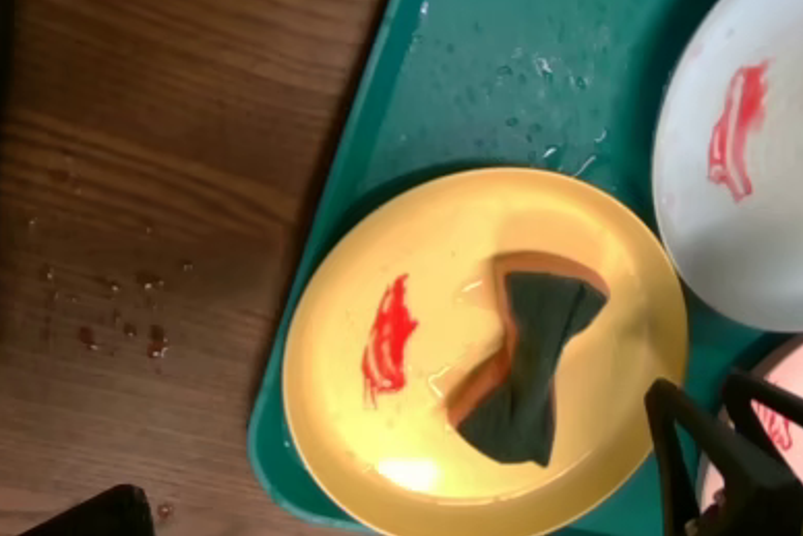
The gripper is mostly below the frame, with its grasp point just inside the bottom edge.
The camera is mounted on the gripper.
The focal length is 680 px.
Input: How far is the turquoise tray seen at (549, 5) from the tool's pointing line, up or down, in the wrist camera image? In centimeters, please.
Output: Looks like 5.4 centimeters up.
Input: Quick check: fingertips to the yellow-green plate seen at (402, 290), along the approach axis, how far? In centimeters, please.
Output: 19.5 centimeters or so.
Input: How far in the gripper's pointing direction does the turquoise tray lie beyond the fingertips? In centimeters, please.
Output: About 23.2 centimeters.
Input: In the photo, does the yellow-green plate appear to the left of the hand?
Output: Yes.
Input: can u tell if the turquoise tray is left or right of gripper
Output: Going by the photo, right.
